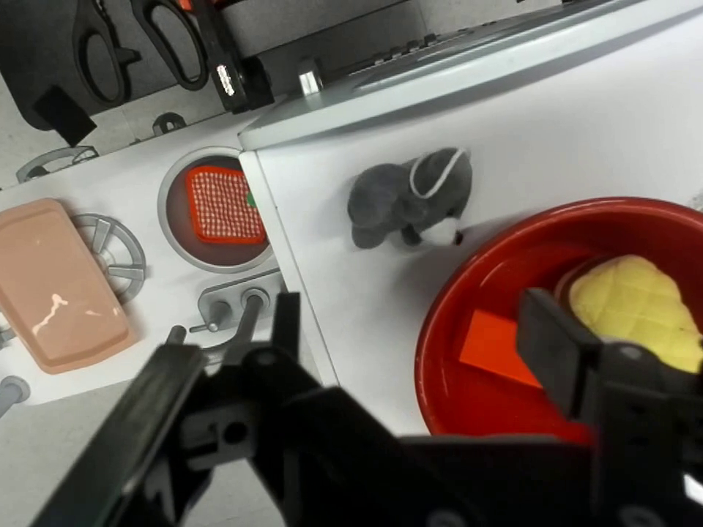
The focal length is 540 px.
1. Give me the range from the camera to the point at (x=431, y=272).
30 cm
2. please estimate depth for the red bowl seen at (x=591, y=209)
23 cm
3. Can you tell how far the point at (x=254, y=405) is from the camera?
11 cm
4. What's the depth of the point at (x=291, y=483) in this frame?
9 cm
